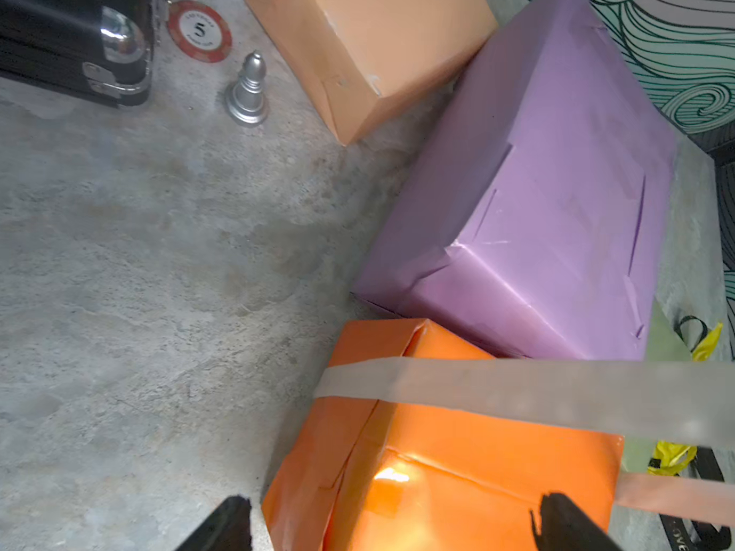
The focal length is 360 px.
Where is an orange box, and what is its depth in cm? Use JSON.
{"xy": [406, 491], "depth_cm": 16.0}
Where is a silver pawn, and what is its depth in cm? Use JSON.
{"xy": [243, 98], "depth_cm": 23.5}
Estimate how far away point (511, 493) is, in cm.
18.7
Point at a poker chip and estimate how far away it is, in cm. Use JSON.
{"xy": [200, 33], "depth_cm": 24.6}
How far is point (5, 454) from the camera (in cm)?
17.7
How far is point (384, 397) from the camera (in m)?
0.166
